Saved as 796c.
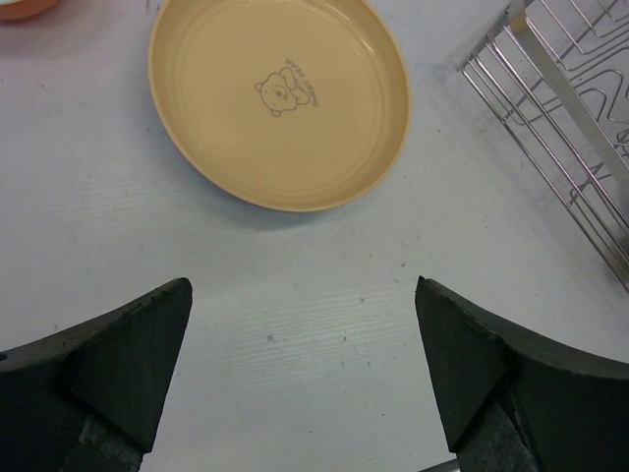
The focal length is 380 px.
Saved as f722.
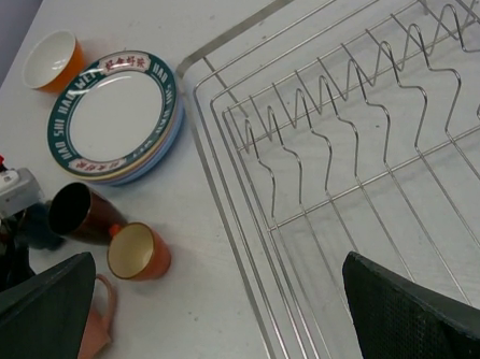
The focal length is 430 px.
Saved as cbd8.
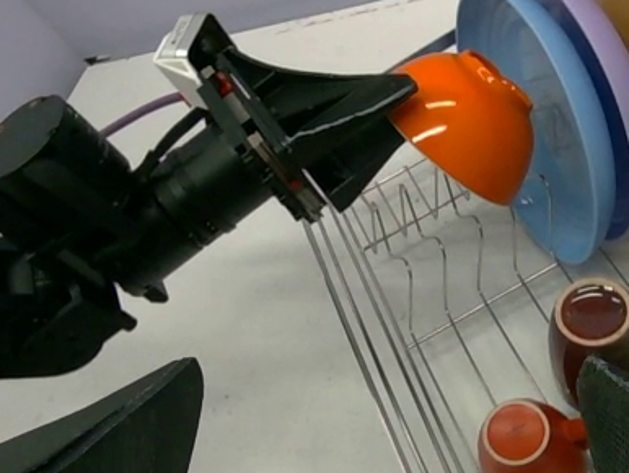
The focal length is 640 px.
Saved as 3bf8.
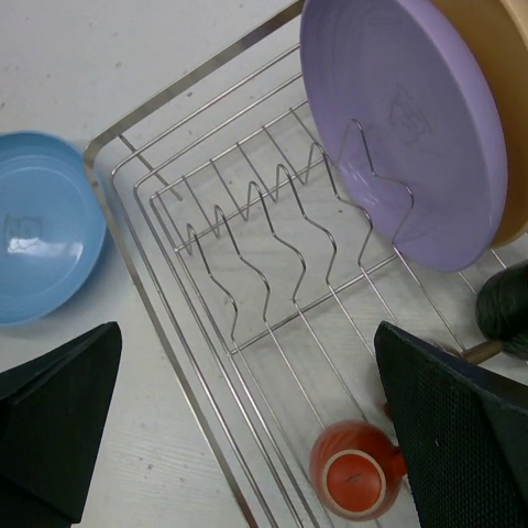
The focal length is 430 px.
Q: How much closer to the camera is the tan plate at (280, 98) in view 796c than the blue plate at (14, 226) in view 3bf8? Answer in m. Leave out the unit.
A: 0.168
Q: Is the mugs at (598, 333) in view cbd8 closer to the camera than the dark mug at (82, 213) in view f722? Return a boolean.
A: true
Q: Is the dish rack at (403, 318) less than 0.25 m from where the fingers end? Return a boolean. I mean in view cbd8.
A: false
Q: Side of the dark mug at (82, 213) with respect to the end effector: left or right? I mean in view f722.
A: left
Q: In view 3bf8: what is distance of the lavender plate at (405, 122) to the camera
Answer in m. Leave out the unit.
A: 0.257
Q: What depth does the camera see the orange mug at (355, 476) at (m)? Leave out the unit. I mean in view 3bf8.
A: 0.263
